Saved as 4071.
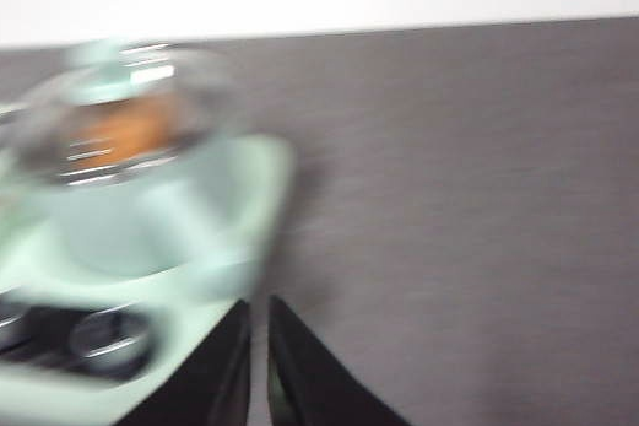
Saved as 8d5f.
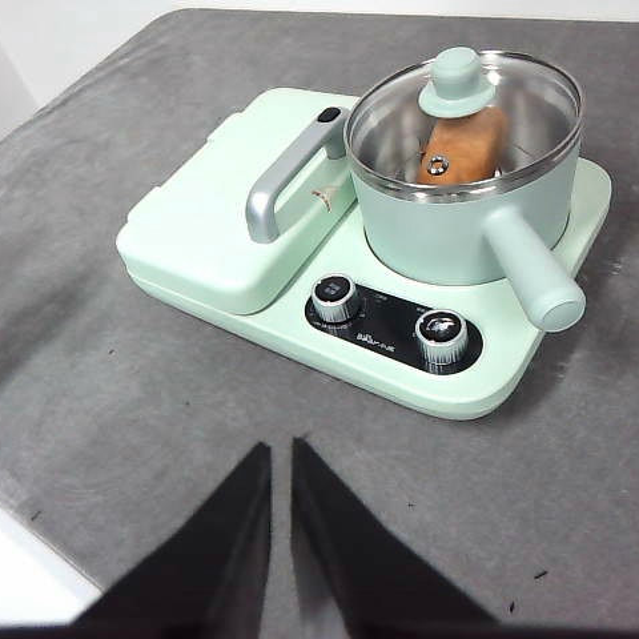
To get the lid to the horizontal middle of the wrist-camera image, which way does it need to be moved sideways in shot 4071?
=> Right
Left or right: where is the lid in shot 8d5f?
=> Right
